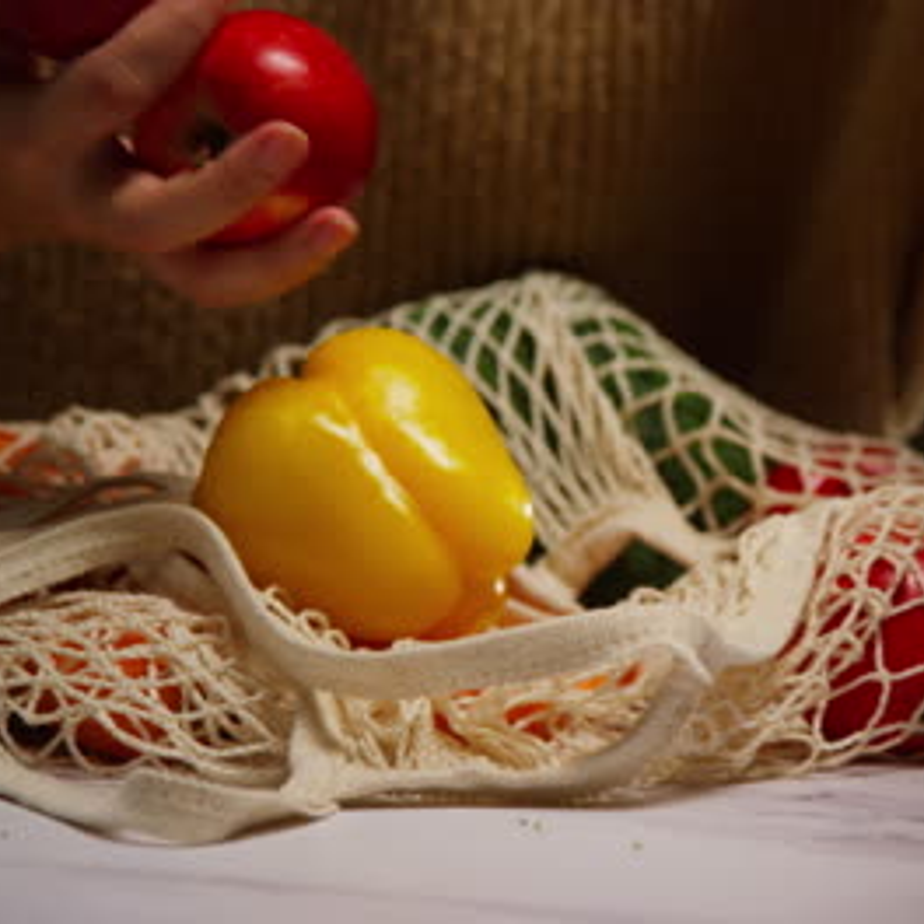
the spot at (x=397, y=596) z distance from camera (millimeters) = 900
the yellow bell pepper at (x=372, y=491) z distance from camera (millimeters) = 905
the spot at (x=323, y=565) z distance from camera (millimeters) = 894
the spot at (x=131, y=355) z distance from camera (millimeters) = 1182
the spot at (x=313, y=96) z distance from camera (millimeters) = 923
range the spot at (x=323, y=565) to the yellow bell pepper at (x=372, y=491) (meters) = 0.028
